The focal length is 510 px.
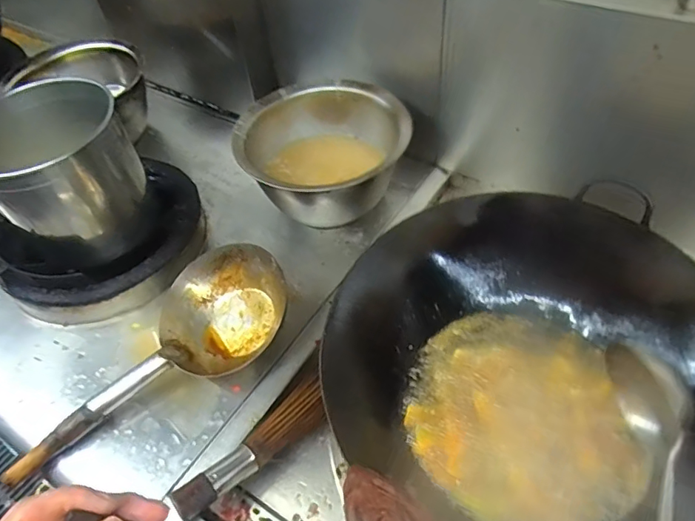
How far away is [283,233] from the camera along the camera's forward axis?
3.114 feet

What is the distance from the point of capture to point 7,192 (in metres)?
0.722

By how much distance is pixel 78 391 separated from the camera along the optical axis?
29.26 inches

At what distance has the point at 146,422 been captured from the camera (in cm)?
71.3

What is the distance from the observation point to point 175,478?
25.86 inches

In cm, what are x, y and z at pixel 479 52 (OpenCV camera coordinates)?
(28.6, -45.1, 109.6)

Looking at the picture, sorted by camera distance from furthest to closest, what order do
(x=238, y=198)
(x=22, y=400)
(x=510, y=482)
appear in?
(x=238, y=198) > (x=22, y=400) > (x=510, y=482)

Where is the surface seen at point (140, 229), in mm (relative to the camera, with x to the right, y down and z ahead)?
(-354, -54, 874)

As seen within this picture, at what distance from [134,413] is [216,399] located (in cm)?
12.7

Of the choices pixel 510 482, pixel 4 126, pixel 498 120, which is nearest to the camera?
pixel 510 482

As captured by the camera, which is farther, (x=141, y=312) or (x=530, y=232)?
(x=141, y=312)

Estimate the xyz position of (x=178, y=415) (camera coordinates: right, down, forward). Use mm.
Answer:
(-233, 214, 704)

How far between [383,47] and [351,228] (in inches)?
15.76

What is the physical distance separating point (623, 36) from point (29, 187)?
106.6 cm

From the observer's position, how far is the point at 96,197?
0.803 meters

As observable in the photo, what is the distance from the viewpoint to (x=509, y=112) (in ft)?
3.710

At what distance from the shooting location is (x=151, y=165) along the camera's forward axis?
3.254 feet

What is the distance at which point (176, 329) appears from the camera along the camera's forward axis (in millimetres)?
766

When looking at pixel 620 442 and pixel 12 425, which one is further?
pixel 12 425

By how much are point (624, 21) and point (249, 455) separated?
101.1 centimetres

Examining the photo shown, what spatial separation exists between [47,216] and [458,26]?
0.866 meters

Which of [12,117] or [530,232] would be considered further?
[12,117]

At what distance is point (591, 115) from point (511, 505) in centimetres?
82.3
